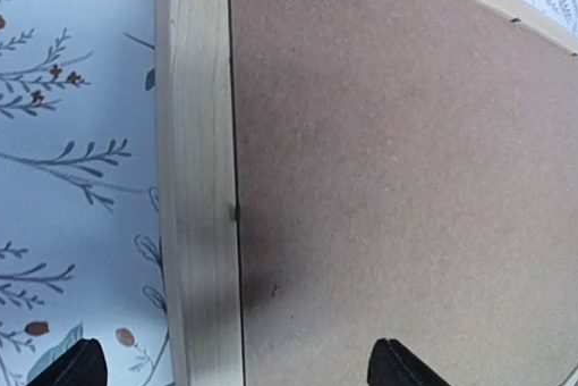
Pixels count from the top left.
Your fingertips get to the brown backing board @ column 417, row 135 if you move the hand 8 centimetres to the right, 3 centimetres up and 8 centimetres forward.
